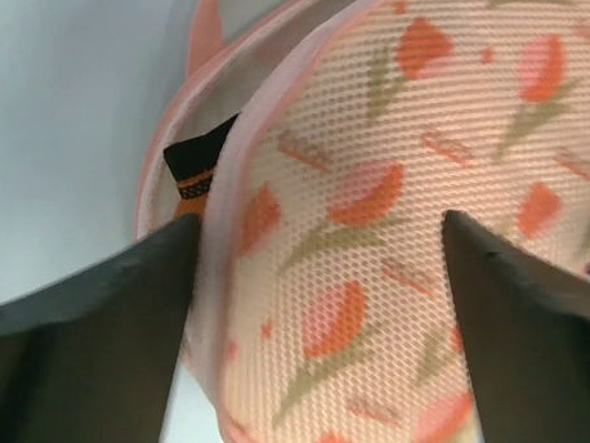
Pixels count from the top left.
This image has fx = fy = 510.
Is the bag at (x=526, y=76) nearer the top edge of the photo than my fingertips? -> Yes.
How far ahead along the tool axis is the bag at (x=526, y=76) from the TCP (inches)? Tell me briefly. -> The approach depth from the fingertips to the bag at (x=526, y=76) is about 2.2 inches.
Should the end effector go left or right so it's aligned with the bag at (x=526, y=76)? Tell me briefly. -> With the gripper as reference, the bag at (x=526, y=76) sits to the right.
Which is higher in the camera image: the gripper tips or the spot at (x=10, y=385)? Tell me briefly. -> In the camera image, the gripper tips appear higher than the spot at (x=10, y=385).
